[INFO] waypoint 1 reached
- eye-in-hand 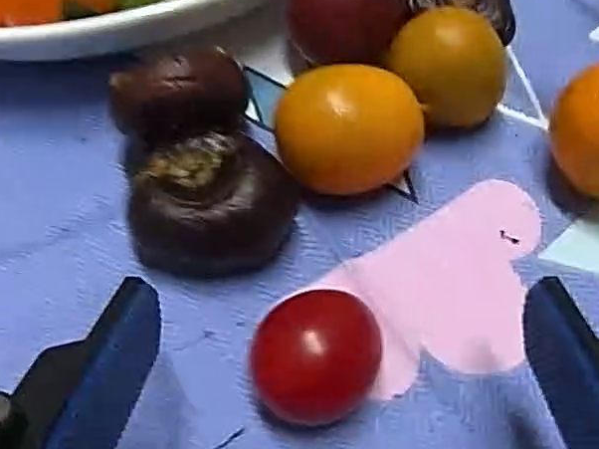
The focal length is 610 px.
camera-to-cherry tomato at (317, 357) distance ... 12 cm.
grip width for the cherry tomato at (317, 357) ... 3 cm.
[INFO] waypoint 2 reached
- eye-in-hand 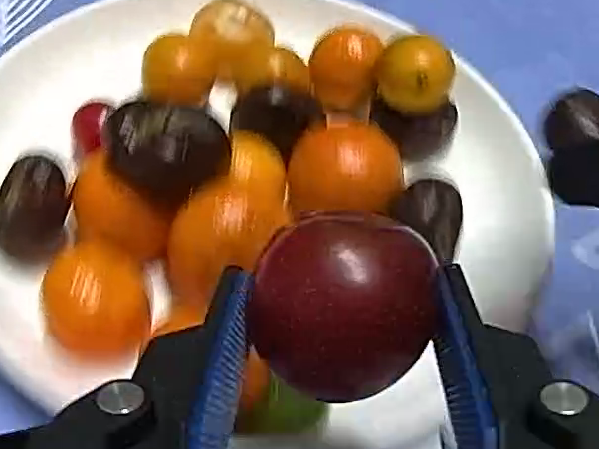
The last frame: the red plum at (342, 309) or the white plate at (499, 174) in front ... The red plum.
